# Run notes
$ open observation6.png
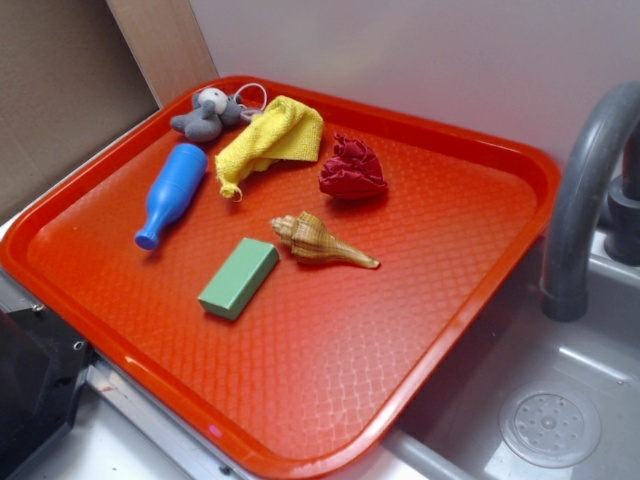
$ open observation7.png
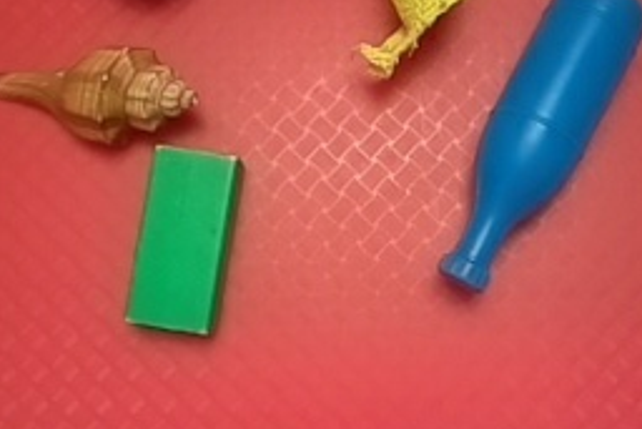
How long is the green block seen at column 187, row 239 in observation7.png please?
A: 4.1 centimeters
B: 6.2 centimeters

B

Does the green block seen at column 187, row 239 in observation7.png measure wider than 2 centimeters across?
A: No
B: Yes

B

